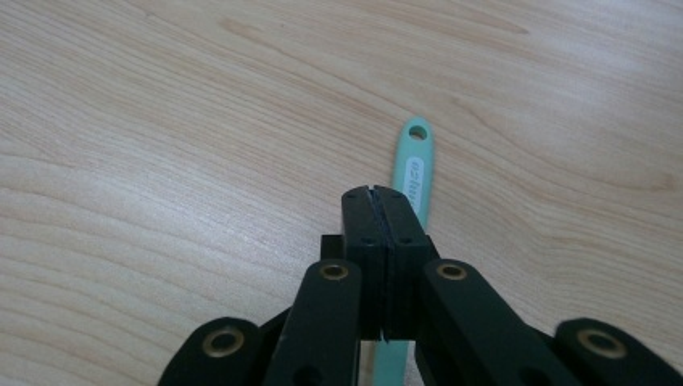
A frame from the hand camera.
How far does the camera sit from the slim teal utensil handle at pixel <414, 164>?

13.4 centimetres

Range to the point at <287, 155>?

14.1 centimetres

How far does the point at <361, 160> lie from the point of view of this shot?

14.2 centimetres

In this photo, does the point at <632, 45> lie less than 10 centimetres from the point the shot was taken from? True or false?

false

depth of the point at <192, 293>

11.9 centimetres

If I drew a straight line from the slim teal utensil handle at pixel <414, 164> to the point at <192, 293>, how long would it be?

9.2 centimetres

